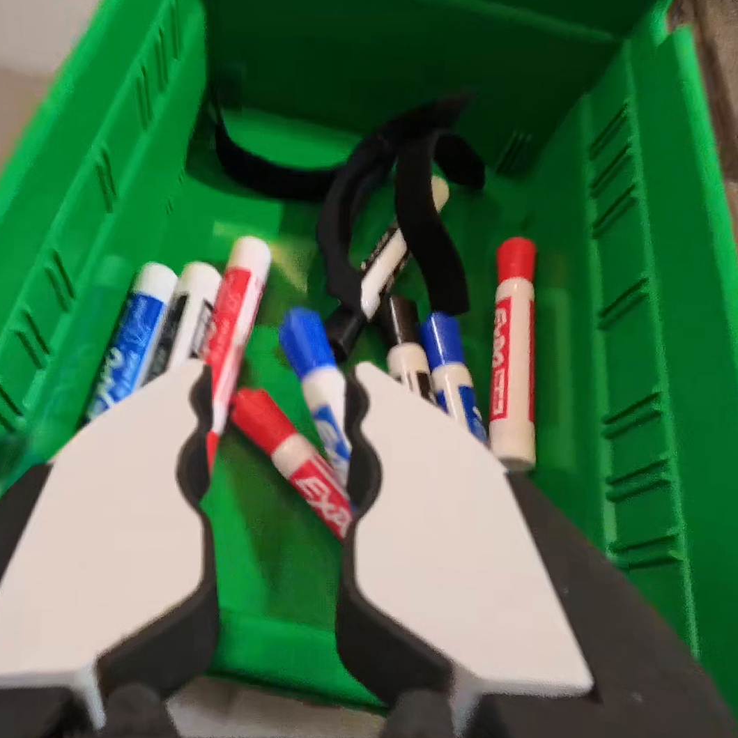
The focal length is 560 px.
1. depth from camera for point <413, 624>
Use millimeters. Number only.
69
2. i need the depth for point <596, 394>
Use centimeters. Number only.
22.3
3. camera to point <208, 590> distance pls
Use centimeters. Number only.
7.0
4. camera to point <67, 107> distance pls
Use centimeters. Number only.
16.3
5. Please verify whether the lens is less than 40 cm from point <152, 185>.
Yes.
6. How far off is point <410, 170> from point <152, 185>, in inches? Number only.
4.6
